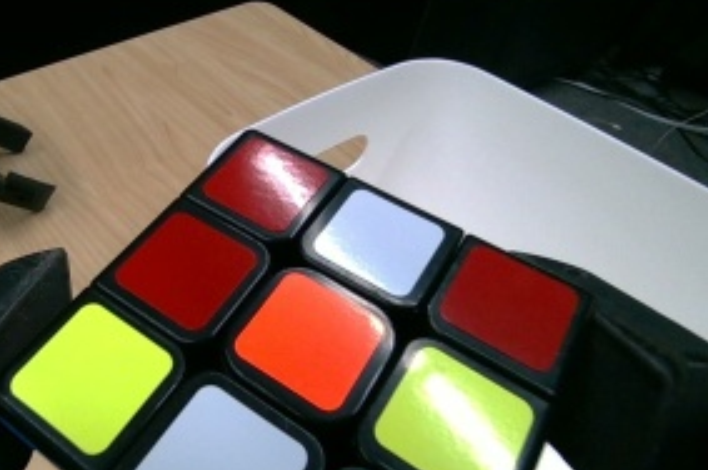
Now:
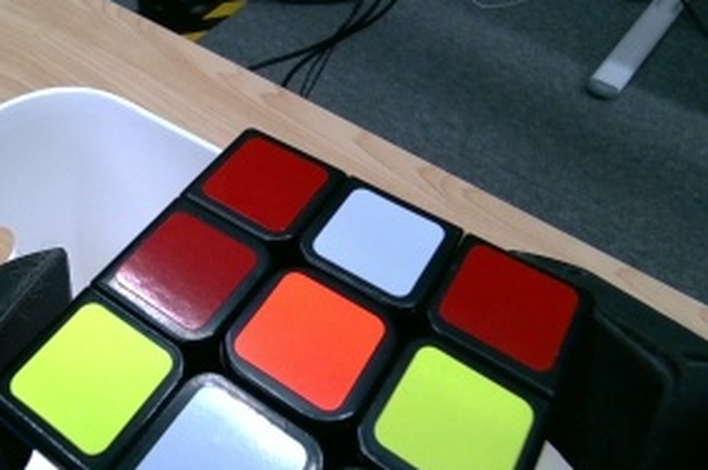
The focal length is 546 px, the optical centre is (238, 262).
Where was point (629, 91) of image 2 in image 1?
out of view
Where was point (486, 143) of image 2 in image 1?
hidden
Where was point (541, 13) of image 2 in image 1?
hidden
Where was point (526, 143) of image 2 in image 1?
hidden
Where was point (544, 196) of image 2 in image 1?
hidden
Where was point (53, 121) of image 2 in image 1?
[428, 80]
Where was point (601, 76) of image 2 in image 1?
hidden
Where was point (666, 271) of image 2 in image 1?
out of view
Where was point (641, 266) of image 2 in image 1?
out of view
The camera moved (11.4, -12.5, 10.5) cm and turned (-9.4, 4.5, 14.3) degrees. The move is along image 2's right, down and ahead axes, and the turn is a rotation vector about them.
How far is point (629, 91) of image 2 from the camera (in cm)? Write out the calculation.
Match in image 1: out of view, so can't triangulate
Depth by eye ≈ 123.2 cm
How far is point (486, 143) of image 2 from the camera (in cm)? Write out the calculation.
Match in image 1: hidden, so can't triangulate
Depth by eye ≈ 117.0 cm
